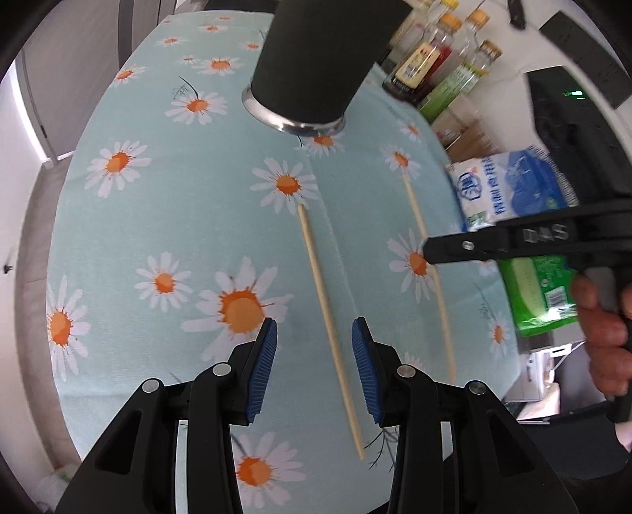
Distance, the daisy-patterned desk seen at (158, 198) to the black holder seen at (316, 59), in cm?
16.3cm
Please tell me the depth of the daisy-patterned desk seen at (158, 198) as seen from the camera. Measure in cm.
14.4cm
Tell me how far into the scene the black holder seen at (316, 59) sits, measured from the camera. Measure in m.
0.145m
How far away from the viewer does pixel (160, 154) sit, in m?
0.154m
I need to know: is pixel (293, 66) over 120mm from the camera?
yep
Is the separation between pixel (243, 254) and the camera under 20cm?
yep
